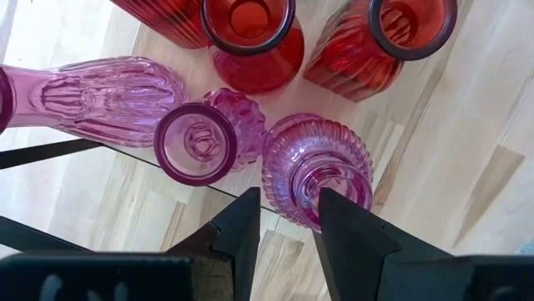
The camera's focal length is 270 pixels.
With the ribbed pink vase at pixel (x=317, y=167) and the red vases at pixel (x=249, y=38) compared, the object at the greater distance from the fingertips is the red vases.
Compared with the smaller pink vase at pixel (x=200, y=143), the ribbed pink vase at pixel (x=317, y=167) sits to the right in the photo.
For the smaller pink vase at pixel (x=200, y=143) versus the red vases at pixel (x=249, y=38) in the camera frame, the vertical direction is down.
